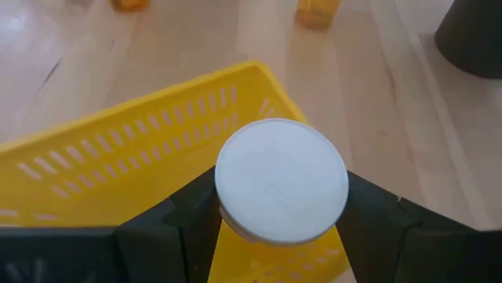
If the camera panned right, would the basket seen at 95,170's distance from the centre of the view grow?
Yes
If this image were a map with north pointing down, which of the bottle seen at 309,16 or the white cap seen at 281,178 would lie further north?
The white cap
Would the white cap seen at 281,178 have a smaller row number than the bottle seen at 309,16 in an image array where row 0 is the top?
No
